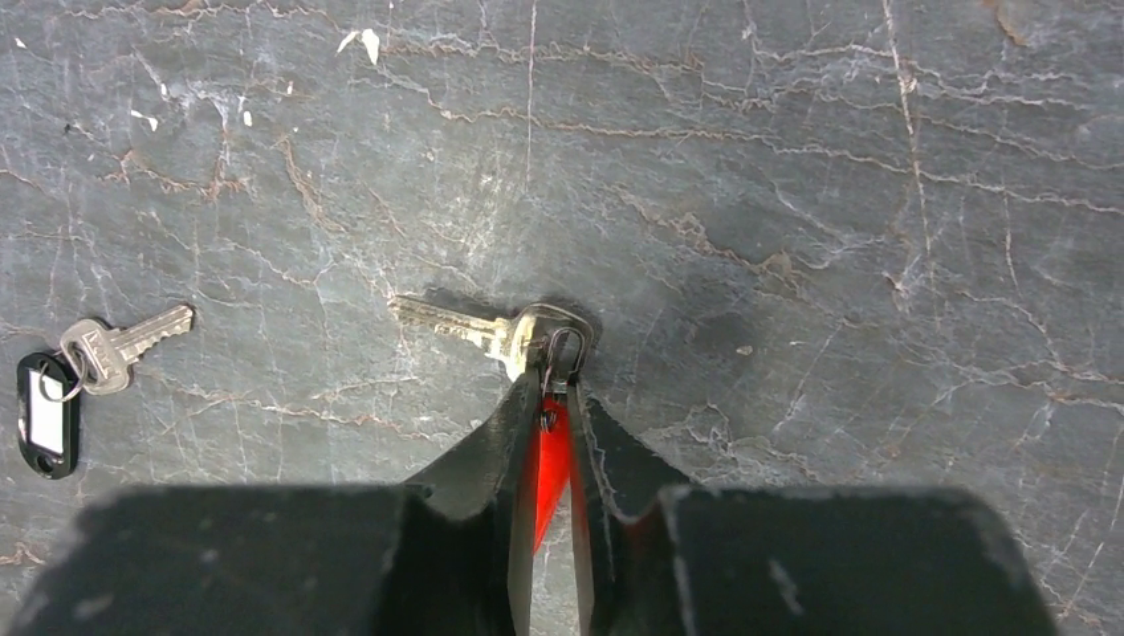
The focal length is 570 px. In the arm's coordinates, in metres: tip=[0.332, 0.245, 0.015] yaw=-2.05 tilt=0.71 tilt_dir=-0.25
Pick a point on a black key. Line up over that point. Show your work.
Black key: pixel (44, 376)
Where the gripper would land: (557, 377)
Gap right in the image: about -0.172 m
Gap up in the image: about -0.011 m
Image right, in the arm's axes = (cos(yaw), sin(yaw)) = (cos(-2.05), sin(-2.05)) = (-0.461, -0.887)
Image up, in the arm's axes = (-sin(yaw), cos(yaw)) = (0.887, -0.461)
Move = gap right * image right + gap up * image up = -0.172 * (-0.461, -0.887) + (-0.011) * (0.887, -0.461) = (0.070, 0.158) m
New position = tip + move = (0.332, 0.245) + (0.070, 0.158) = (0.402, 0.403) m
Distance to move = sqrt(0.070^2 + 0.158^2) = 0.173 m
Lined up before the move (within 0.02 m)? 0.173 >= 0.02, so no
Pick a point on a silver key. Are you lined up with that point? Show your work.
Silver key: pixel (110, 347)
Where the gripper would land: (557, 377)
Gap right in the image: about -0.146 m
Gap up in the image: about 0.001 m
Image right, in the arm's axes = (cos(yaw), sin(yaw)) = (cos(-2.05), sin(-2.05)) = (-0.461, -0.887)
Image up, in the arm's axes = (-sin(yaw), cos(yaw)) = (0.887, -0.461)
Move = gap right * image right + gap up * image up = -0.146 * (-0.461, -0.887) + 0.001 * (0.887, -0.461) = (0.068, 0.129) m
New position = tip + move = (0.332, 0.245) + (0.068, 0.129) = (0.400, 0.374) m
Distance to move = sqrt(0.068^2 + 0.129^2) = 0.146 m
Lined up (within 0.02 m)? 0.146 >= 0.02, so no
